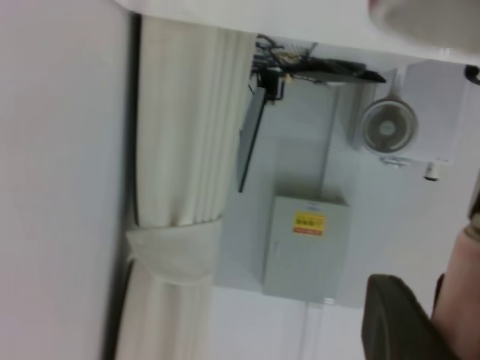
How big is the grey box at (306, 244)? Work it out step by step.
Actual size ≈ 76.4 cm
Opposite edges: (298, 299), (313, 200)
Size in the image = √((313 - 298)² + (299 - 200)²) = 100 px
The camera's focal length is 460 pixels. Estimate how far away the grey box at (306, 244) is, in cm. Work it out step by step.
Depth = focal length · actual size / size in the image = 460 · 76.4 / 100 = 351.4 cm
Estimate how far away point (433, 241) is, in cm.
336.9
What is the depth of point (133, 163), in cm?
76.4
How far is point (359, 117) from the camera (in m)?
3.335
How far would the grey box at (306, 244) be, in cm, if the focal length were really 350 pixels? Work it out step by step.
Depth = focal length · actual size / size in the image = 350 · 76.4 / 100 = 267.4 cm
